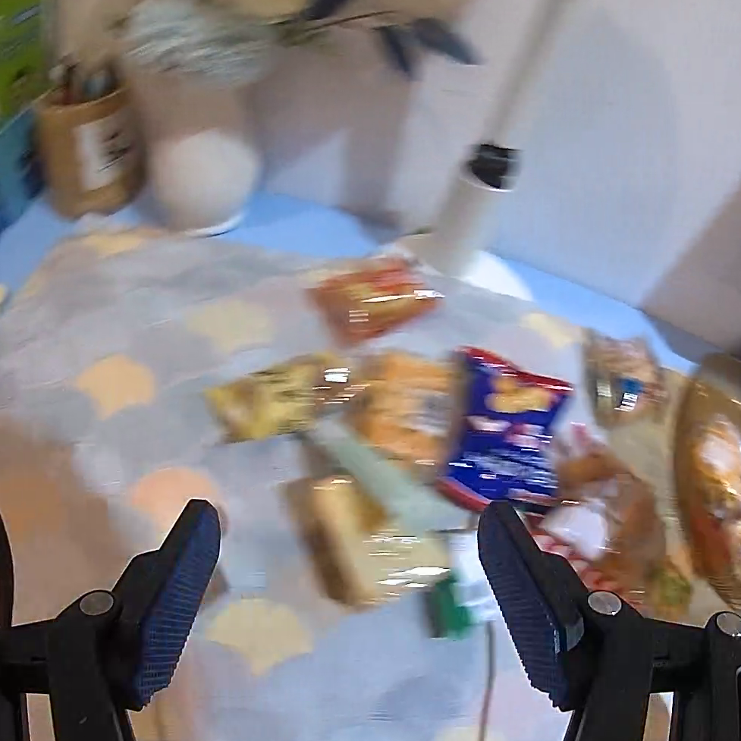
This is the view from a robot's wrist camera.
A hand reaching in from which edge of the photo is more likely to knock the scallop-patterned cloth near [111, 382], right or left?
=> left
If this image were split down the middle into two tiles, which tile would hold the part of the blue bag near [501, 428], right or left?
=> right
